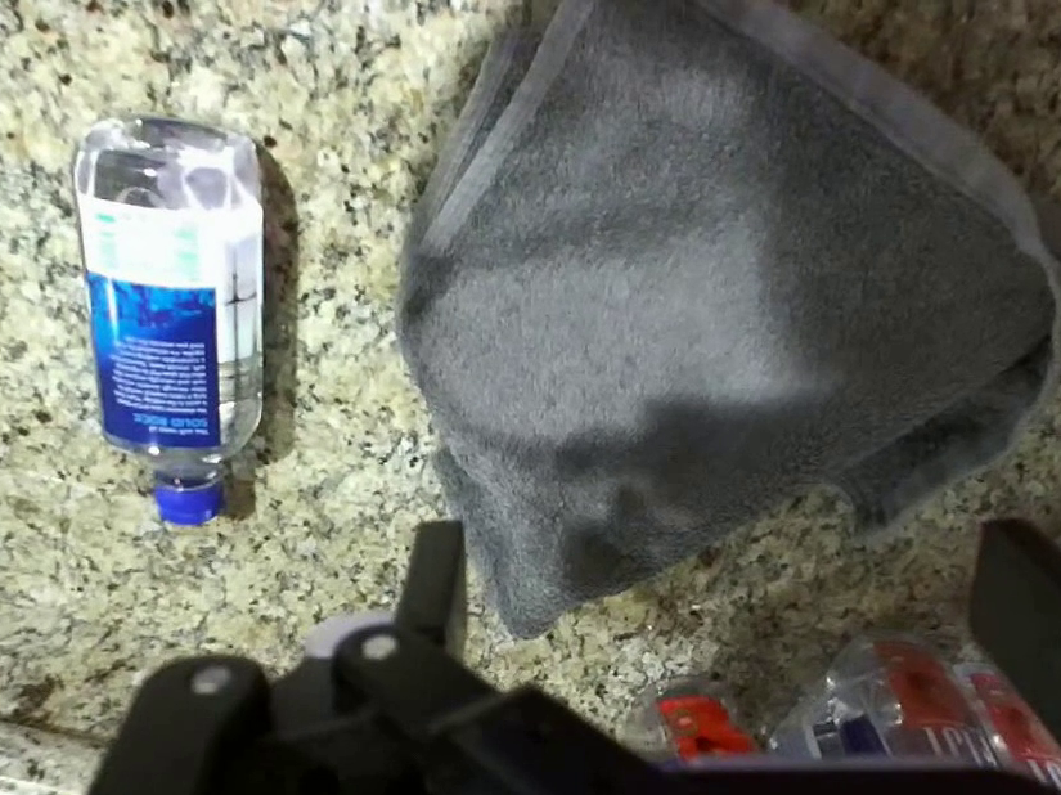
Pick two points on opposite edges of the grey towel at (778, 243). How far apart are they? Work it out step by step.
Actual size ≈ 25.1 cm
Edges: (404, 356), (1010, 174)
Size in pixels = √((1010 − 404)² + (356 − 174)²) = 633 px
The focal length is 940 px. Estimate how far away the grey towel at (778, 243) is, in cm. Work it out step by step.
Distance = focal length × actual size ÷ size in pixels = 940 × 25.1 ÷ 633 = 37.3 cm
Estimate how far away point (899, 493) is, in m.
0.449
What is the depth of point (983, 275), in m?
0.380
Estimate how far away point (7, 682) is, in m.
0.488
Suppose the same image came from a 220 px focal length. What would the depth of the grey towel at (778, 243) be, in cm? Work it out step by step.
Distance = focal length × actual size ÷ size in pixels = 220 × 25.1 ÷ 633 = 8.7 cm
